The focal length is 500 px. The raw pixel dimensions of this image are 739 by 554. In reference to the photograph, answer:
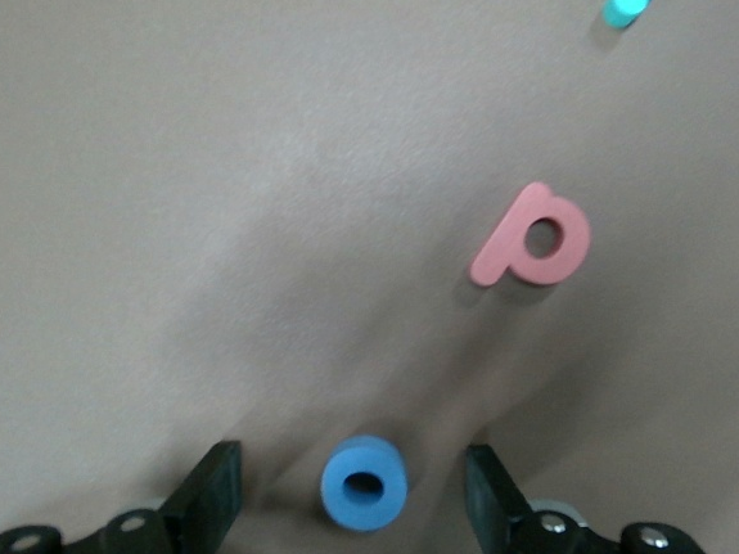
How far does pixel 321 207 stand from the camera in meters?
0.145

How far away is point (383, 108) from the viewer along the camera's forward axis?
14.3 centimetres

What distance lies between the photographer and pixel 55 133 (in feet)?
0.483

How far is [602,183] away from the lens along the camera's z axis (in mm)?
141

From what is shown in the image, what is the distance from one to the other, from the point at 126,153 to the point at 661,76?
157 mm

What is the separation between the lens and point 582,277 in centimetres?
14.3

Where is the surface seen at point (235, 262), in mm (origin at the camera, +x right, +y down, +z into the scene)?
(-39, -4, 147)

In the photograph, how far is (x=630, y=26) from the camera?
13.9 cm

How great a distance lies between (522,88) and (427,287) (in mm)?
64

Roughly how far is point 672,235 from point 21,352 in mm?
195

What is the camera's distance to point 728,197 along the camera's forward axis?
5.51 inches

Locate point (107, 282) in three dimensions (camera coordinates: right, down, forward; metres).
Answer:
(-0.078, 0.002, 0.149)

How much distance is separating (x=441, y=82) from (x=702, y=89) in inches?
2.96

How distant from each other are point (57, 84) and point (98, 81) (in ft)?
0.040

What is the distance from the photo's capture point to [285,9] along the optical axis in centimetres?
14.3

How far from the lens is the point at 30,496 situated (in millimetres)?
153

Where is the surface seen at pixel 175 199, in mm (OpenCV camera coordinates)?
(-57, -23, 147)

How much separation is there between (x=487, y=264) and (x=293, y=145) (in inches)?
2.56
